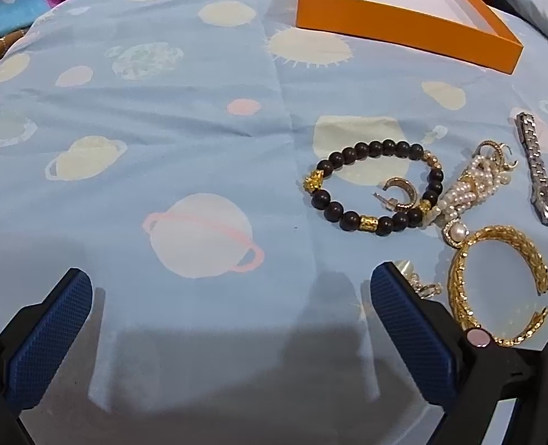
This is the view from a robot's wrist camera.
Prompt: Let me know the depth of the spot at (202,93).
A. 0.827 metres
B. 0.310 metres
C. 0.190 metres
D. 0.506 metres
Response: C

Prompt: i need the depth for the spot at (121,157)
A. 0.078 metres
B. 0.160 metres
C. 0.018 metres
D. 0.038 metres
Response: B

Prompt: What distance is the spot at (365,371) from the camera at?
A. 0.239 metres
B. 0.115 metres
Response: B

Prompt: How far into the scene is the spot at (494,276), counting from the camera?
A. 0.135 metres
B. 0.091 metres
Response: A

